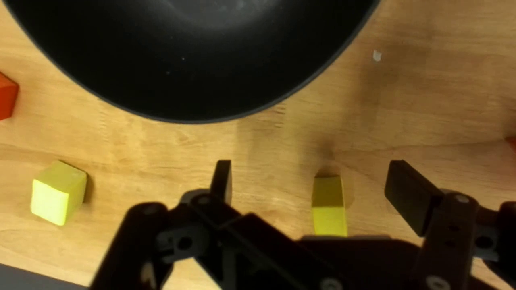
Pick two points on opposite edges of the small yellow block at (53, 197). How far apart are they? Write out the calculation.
Actual size ≈ 4.3 cm
Endpoints: (44, 218), (69, 165)
Size in pixels = √((69 - 44)² + (218 - 165)²) = 59 px
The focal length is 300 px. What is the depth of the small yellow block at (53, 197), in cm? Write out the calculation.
Depth = focal length × actual size / size in pixels = 300 × 4.3 / 59 = 21.9 cm
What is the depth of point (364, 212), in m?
0.203
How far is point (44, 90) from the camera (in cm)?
22.0
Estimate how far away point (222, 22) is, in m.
0.172
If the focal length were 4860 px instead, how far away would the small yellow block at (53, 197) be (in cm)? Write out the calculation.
Depth = focal length × actual size / size in pixels = 4860 × 4.3 / 59 = 354.2 cm
